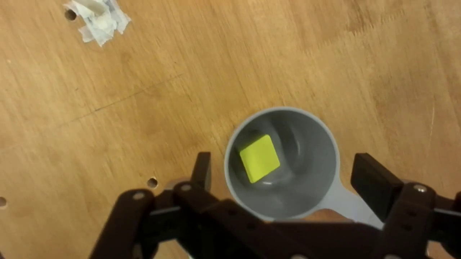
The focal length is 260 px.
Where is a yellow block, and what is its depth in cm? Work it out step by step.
Pixel: (260, 159)
Edge pixels: (253, 142), (266, 175)
Size in the image = √((266 − 253)² + (175 − 142)²) = 35 px
Actual size ≈ 3.2 cm
Depth = focal length × actual size / size in the image = 260 × 3.2 / 35 = 23.8 cm
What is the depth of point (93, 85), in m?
0.231
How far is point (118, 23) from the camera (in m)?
0.226
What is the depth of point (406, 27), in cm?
24.9
